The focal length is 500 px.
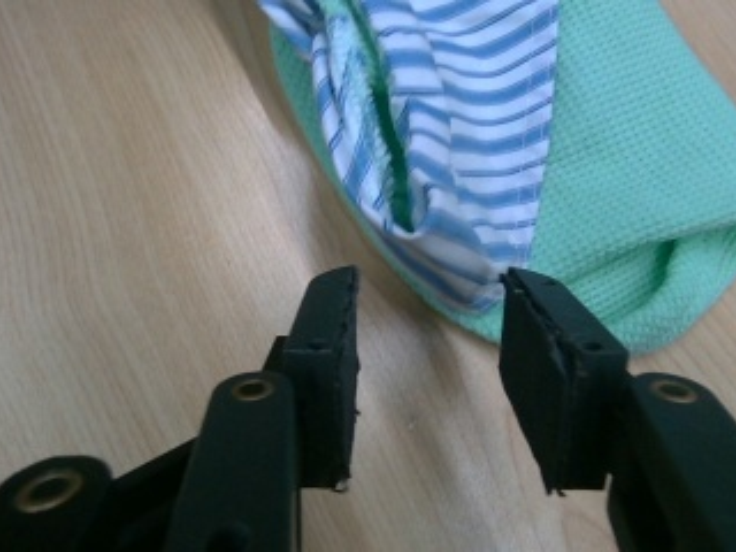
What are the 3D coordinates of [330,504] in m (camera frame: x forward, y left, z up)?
(0.118, 0.009, -0.054)

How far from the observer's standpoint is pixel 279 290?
13.2 centimetres

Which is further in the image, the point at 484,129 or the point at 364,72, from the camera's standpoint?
the point at 484,129

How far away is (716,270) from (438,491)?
0.103m

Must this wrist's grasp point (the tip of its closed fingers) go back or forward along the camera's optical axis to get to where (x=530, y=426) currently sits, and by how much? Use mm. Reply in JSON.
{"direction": "back", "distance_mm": 26}

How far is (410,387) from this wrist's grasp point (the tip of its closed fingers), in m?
0.026

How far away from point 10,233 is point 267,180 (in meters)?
0.065

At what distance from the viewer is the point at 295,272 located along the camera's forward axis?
134 millimetres

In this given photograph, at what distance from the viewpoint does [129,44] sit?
14.9 centimetres

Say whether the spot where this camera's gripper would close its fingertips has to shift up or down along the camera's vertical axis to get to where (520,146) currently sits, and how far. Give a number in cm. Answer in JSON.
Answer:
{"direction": "up", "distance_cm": 4.4}

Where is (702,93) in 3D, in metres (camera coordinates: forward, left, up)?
(0.140, -0.097, 0.053)

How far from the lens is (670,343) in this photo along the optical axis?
0.458 ft

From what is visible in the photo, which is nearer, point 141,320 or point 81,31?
point 141,320

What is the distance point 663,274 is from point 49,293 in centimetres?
16.4

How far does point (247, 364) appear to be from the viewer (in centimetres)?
12.5

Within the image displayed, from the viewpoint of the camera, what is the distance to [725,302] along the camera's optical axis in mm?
146

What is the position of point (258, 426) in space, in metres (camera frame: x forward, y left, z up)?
(0.062, 0.013, -0.018)

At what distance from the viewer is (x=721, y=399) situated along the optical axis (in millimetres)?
137

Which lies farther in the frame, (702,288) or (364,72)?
(702,288)

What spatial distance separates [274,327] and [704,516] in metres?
0.100

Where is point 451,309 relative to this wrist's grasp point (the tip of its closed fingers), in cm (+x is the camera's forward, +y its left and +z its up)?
(1.8, -0.9, 0.0)

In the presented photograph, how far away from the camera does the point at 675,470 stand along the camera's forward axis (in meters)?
0.053

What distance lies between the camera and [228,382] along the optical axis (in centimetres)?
7.0

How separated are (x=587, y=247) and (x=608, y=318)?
0.068ft

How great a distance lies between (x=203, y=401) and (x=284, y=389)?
0.062 meters
